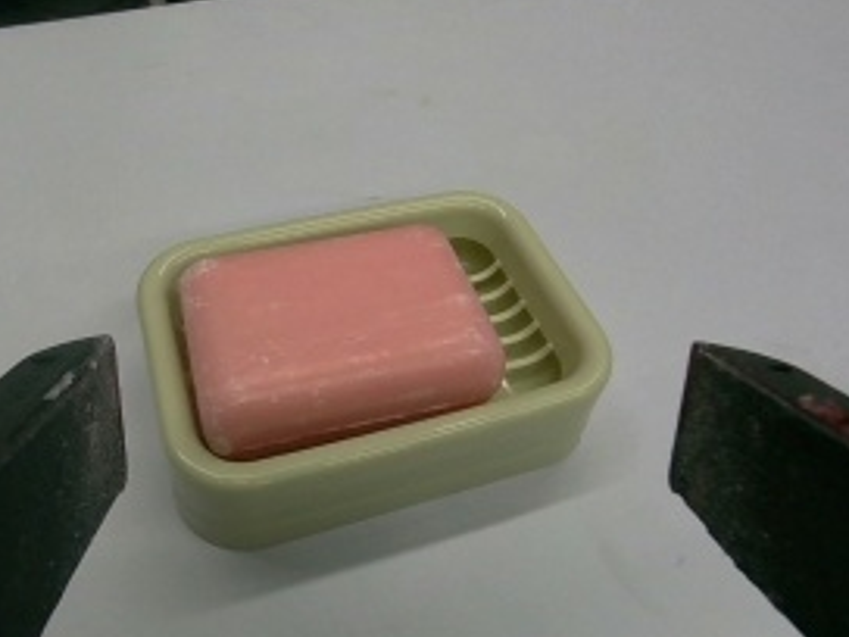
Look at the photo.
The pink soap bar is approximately five centimetres in width.
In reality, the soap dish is twelve centimetres wide.
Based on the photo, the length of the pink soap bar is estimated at seven centimetres.
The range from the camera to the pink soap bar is sixteen centimetres.
